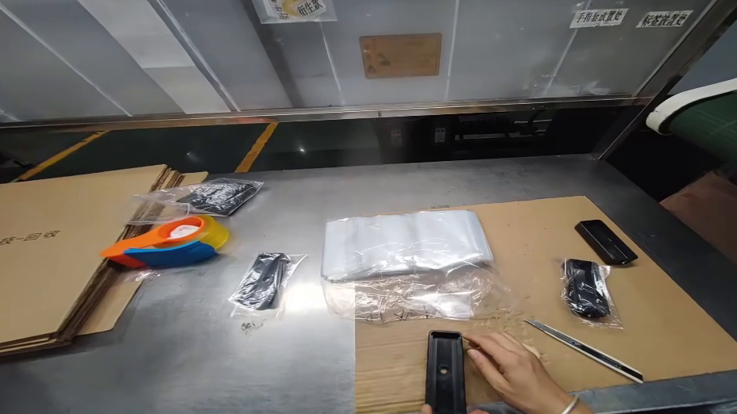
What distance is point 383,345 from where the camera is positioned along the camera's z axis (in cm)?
33.6

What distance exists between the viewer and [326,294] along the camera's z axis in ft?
1.38

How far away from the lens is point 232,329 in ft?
1.32

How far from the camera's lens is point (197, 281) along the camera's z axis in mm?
502

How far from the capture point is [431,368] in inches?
11.49

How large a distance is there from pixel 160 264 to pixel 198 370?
287 mm

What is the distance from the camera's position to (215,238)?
1.815ft

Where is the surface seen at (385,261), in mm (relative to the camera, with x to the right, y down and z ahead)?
(31, 126, 425)

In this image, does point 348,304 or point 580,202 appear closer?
point 348,304

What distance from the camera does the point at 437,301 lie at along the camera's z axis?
369mm

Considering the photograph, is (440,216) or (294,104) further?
(294,104)

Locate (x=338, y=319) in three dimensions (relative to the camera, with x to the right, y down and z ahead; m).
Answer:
(-0.047, 0.237, 0.384)

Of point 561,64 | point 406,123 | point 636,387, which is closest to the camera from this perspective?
point 636,387

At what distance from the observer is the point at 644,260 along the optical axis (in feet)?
1.22

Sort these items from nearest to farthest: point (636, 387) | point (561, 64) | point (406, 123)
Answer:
point (636, 387) → point (561, 64) → point (406, 123)

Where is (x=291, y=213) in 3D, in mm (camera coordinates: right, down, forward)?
(-168, 23, 614)

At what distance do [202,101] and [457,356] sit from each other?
752 mm

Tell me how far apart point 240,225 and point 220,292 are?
0.667 ft

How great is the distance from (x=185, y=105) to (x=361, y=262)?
540 mm

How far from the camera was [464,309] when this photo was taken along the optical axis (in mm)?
350

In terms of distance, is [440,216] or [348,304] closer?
[348,304]

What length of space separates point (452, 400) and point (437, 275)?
0.726 ft

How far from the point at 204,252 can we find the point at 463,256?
0.48 meters
